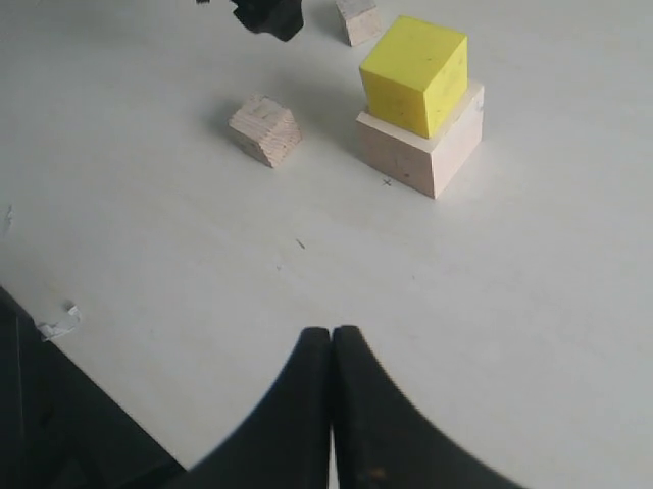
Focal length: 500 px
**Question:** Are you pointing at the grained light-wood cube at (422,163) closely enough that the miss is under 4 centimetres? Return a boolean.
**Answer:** false

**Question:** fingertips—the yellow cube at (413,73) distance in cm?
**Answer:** 30.2

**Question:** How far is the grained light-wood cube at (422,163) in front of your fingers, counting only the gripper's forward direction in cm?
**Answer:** 32.7

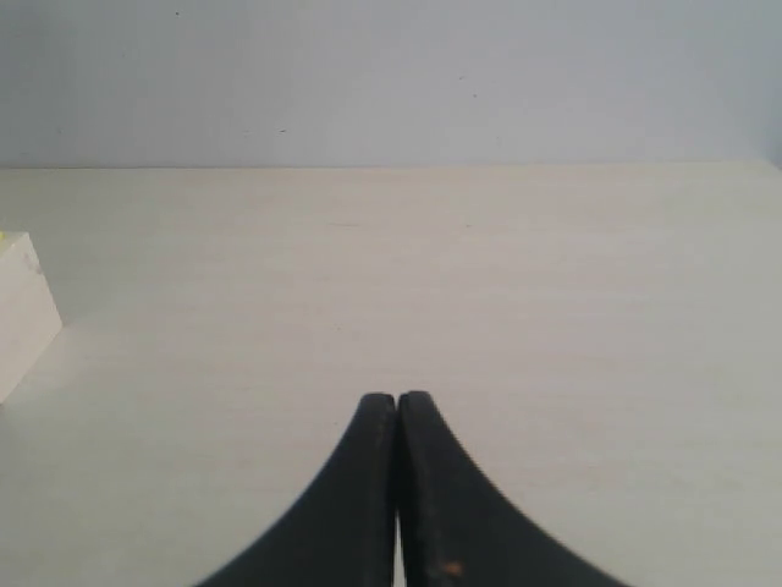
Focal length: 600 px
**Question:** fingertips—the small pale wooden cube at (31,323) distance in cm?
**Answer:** 37.9

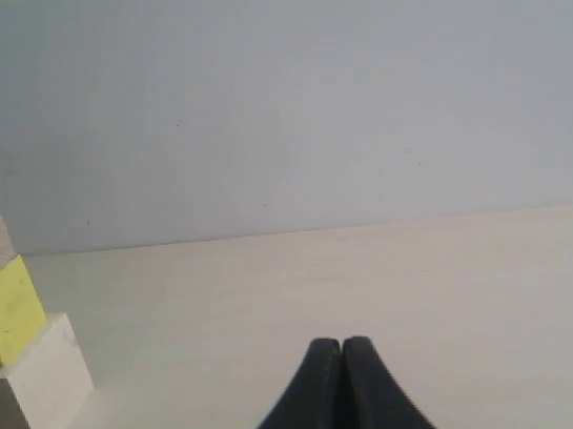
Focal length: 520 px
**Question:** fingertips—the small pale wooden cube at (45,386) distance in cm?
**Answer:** 36.4

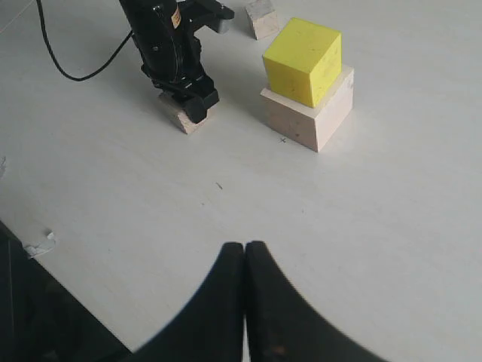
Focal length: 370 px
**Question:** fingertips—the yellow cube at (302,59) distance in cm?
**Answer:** 30.2

